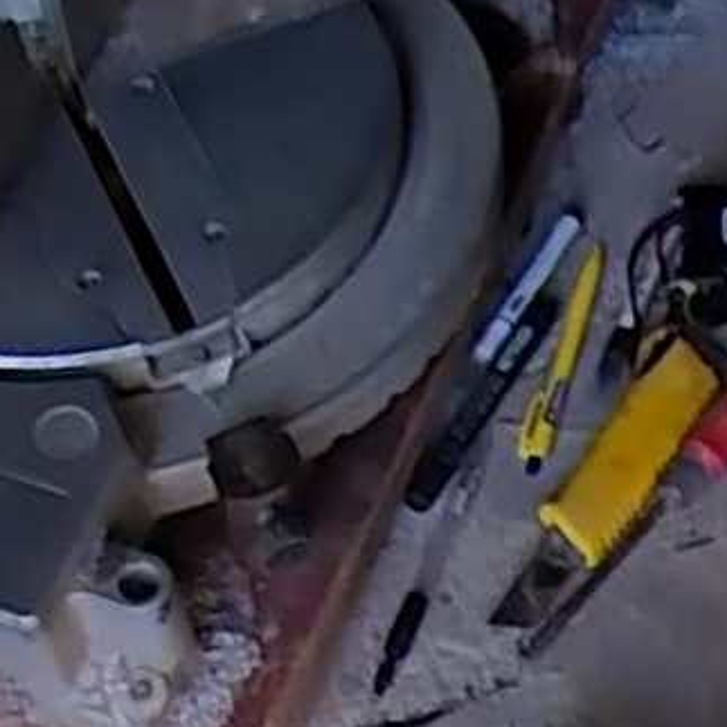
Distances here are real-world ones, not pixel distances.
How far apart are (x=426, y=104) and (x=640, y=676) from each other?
27.2 cm

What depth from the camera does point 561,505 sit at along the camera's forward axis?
64.1cm

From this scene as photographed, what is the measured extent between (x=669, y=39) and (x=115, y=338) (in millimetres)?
408

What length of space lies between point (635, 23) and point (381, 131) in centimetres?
24.8

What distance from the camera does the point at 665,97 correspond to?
0.822 metres

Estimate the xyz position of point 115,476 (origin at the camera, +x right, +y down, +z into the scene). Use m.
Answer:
(-0.093, 0.042, 0.549)

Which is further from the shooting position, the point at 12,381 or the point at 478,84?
the point at 478,84

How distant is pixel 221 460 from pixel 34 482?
0.231ft

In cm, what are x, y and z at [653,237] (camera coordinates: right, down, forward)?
(14.0, -6.0, 74.5)

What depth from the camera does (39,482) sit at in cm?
54.3

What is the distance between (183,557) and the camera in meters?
0.604

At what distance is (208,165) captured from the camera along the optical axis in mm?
638

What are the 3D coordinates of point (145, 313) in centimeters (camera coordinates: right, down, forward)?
(-8.8, -2.0, 59.7)

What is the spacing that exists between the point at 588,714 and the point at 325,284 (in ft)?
0.668

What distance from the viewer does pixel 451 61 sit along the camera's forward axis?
28.25 inches

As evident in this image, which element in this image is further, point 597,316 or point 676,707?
point 597,316

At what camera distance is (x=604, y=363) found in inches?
27.74

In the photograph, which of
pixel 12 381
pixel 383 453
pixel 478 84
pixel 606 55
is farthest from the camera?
pixel 606 55

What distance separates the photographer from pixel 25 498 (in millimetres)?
538

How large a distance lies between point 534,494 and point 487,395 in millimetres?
53

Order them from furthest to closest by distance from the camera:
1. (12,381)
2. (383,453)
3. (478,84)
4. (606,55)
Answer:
(606,55), (478,84), (383,453), (12,381)

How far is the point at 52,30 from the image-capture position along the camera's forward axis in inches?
27.29

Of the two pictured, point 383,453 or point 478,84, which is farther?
point 478,84
